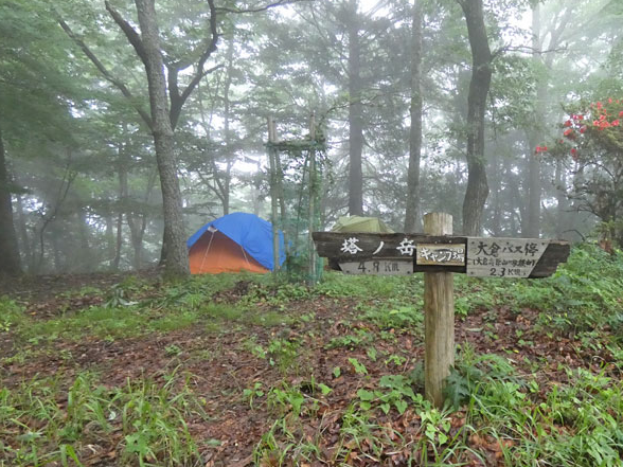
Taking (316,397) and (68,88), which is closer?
(316,397)

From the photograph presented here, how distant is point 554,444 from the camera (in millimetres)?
1951

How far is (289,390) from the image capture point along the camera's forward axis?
2.71 meters

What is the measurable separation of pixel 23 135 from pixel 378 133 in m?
12.8

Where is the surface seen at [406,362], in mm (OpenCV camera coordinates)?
(857, 1169, 3061)

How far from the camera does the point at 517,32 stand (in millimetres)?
8664

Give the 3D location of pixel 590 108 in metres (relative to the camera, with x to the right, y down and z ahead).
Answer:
(5.83, -2.61, 7.04)

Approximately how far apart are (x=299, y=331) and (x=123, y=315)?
112 inches

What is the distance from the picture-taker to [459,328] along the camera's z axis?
3.74 meters

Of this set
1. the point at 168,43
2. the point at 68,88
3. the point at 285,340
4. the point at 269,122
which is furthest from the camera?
the point at 168,43

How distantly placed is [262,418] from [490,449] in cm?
150

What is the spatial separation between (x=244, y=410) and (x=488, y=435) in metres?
1.71

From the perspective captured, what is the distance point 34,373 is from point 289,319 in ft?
9.00

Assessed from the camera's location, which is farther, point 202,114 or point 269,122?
point 202,114

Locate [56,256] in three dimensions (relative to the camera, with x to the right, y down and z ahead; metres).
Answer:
(-12.67, 1.16, 16.94)

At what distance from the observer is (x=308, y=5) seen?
16222 mm

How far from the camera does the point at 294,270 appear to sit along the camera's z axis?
21.3 ft

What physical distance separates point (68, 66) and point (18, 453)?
36.2 ft

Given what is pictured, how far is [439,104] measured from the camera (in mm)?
16298

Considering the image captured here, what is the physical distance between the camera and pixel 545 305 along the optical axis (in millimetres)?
3807

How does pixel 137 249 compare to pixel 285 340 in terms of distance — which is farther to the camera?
pixel 137 249

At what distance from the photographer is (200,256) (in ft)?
31.3

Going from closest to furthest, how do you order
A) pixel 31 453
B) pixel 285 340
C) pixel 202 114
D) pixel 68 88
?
pixel 31 453 < pixel 285 340 < pixel 68 88 < pixel 202 114
